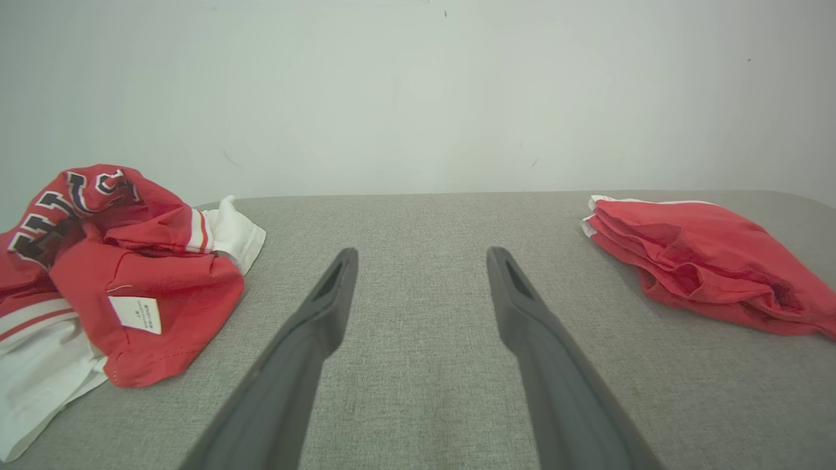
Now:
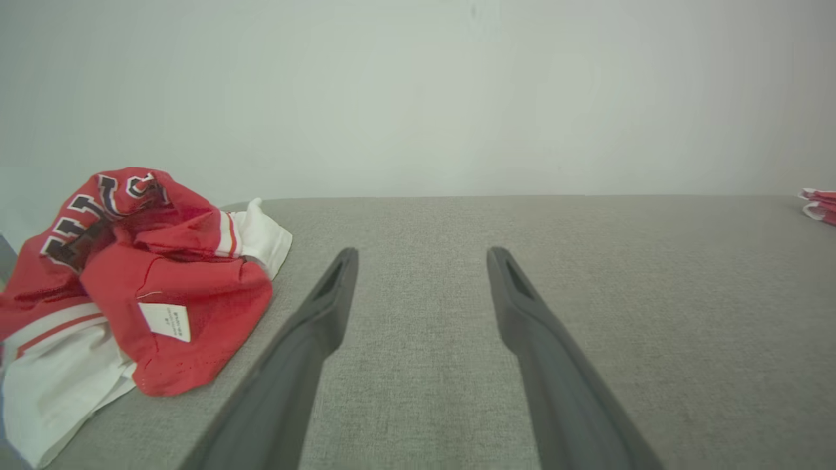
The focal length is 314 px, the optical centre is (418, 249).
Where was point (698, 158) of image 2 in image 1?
[662, 155]
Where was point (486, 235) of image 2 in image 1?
[457, 229]
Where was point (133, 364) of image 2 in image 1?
[104, 358]
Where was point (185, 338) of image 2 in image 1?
[156, 330]
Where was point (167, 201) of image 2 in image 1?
[137, 198]
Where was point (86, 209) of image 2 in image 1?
[55, 205]
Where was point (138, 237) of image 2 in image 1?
[108, 234]
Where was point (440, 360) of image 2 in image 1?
[407, 345]
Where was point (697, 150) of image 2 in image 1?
[661, 147]
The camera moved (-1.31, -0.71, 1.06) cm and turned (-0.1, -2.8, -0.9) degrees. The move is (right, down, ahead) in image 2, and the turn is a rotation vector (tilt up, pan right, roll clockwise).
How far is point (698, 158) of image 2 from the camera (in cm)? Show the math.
Match in image 1: (662, 155)
Lens distortion: too large to triangulate
Estimated depth ~ 58.6 cm
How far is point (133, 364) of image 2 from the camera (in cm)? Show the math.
Match in image 1: (104, 358)
Lens distortion: too large to triangulate
Estimated depth ~ 20.8 cm
